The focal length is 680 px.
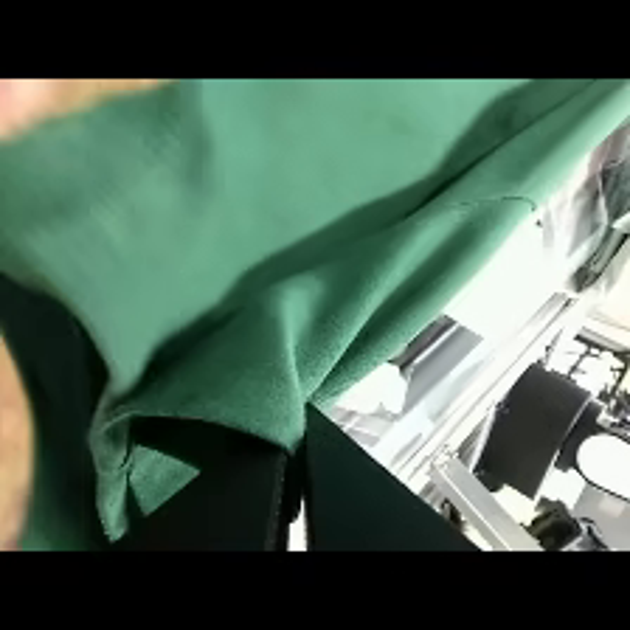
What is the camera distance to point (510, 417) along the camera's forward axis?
2.353ft

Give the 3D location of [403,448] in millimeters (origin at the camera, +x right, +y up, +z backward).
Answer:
(96, -107, -587)

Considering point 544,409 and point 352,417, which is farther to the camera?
point 544,409

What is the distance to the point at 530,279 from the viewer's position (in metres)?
0.69

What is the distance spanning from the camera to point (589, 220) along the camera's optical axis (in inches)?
29.99

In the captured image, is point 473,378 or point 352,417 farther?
point 473,378

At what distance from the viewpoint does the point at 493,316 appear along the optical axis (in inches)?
25.26

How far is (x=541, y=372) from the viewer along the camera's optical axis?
2.399 ft

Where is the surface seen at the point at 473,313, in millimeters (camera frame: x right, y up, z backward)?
(160, 11, -597)

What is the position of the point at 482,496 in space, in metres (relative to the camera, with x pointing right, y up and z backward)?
(0.165, -0.149, -0.589)

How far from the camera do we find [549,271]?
728 millimetres

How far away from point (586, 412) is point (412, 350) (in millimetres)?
286

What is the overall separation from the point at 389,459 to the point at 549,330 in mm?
332

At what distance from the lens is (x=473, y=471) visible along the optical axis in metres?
0.77

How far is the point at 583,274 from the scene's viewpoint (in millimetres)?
870

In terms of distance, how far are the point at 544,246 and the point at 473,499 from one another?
0.877 ft

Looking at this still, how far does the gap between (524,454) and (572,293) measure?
0.25 m

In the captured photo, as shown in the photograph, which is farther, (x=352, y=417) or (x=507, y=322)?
(x=507, y=322)

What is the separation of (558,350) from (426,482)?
1.247 feet

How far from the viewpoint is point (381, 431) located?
51.5 centimetres

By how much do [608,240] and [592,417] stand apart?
26.9 cm
